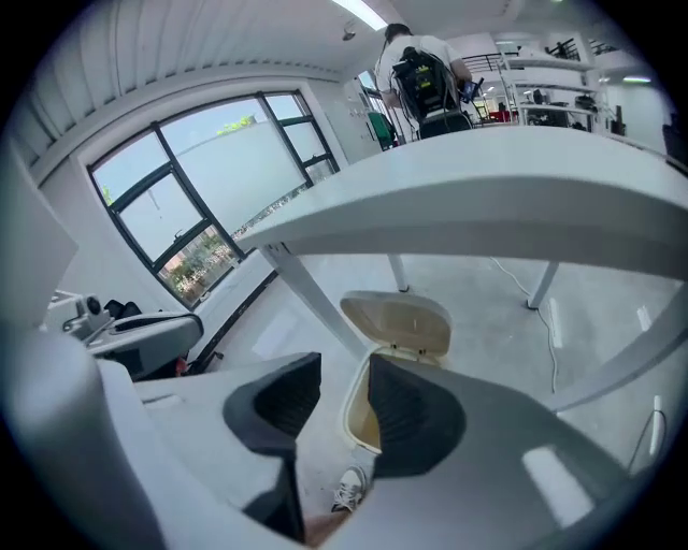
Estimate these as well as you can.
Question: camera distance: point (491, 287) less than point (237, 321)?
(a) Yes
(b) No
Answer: (a) Yes

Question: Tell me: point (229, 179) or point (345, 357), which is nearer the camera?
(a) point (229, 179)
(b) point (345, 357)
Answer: (b) point (345, 357)

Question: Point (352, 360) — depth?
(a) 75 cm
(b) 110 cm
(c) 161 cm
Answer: (a) 75 cm

